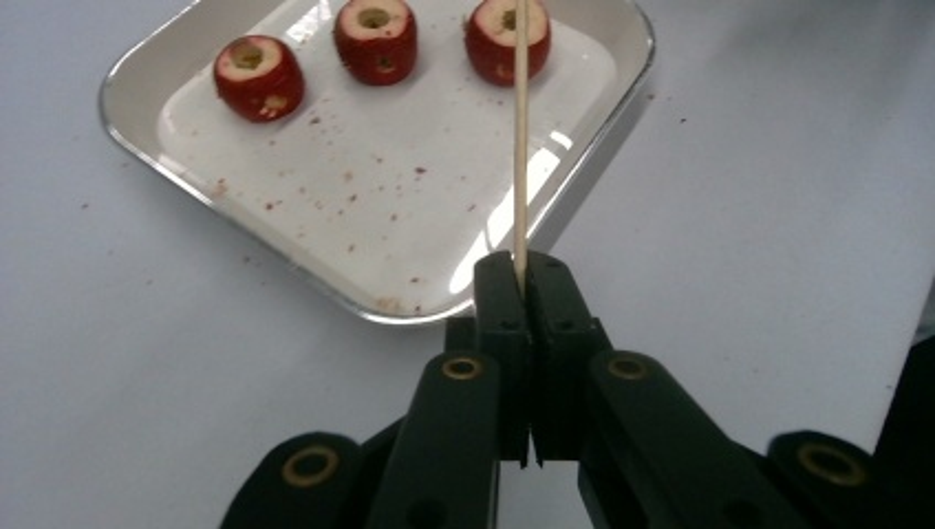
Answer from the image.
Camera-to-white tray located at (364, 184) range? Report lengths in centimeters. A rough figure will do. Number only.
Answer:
16
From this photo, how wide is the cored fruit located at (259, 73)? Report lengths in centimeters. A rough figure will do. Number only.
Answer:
3
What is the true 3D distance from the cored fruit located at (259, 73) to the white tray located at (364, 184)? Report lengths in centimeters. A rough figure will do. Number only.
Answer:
5
